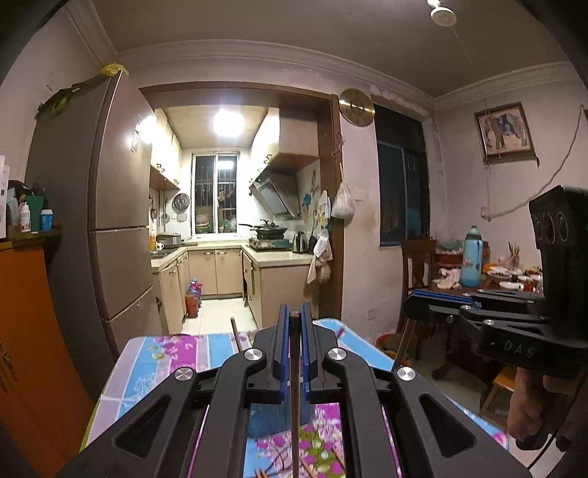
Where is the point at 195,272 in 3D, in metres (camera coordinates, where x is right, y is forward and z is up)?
(-1.364, 2.968, -0.311)

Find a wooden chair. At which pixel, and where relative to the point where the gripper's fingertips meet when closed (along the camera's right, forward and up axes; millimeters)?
(415, 272), offset (1135, 1740, -170)

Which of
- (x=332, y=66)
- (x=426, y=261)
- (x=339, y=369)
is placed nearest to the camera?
(x=339, y=369)

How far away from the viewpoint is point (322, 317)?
1923 mm

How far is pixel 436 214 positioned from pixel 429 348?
4.459 ft

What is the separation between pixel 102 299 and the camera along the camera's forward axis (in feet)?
2.018

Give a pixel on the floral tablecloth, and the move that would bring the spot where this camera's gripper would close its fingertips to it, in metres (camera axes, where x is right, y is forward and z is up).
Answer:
(162,353), offset (-0.390, 0.413, -0.272)

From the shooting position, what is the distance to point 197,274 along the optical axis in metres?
2.978

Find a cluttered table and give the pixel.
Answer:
[496, 279]

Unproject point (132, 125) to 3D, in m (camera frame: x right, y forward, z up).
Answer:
(-0.763, 0.750, 0.595)

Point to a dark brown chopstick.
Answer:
(295,397)

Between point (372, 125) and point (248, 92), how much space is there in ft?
3.435

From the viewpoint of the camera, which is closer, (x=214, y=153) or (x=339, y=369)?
(x=339, y=369)

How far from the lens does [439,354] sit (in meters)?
1.468

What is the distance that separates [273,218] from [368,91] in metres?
2.155

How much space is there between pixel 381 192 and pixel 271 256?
1117 mm

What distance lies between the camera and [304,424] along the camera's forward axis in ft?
1.107

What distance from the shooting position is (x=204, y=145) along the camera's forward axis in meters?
3.063

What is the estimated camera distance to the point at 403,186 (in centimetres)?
190.4

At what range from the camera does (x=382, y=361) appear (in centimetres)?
53.6

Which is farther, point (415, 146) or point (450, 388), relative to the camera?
point (415, 146)

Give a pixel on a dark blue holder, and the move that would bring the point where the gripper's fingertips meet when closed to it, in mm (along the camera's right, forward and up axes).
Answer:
[279,416], offset (-22, 176, -243)
